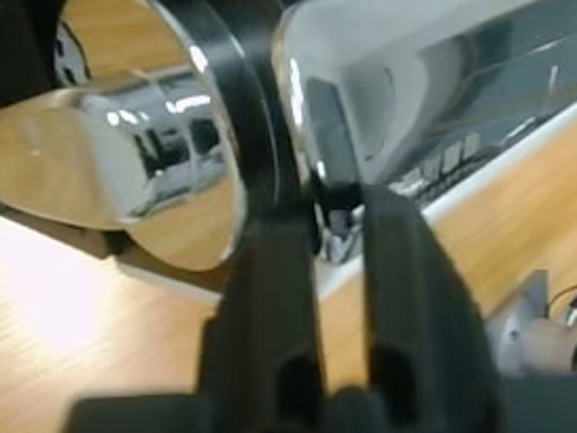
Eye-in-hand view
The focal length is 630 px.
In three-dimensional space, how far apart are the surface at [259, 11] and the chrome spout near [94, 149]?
They're about 0.05m apart.
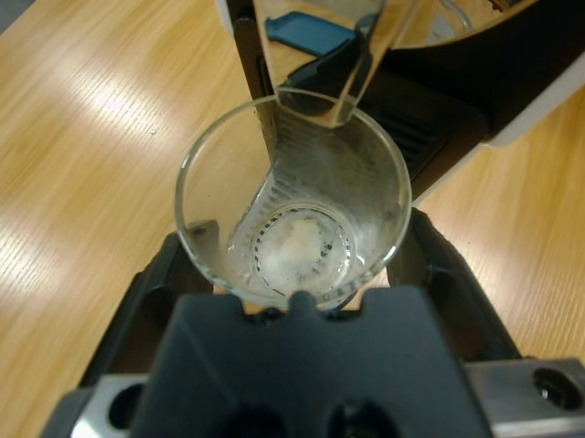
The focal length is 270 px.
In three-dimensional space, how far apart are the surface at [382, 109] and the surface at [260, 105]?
They're about 0.04m apart.
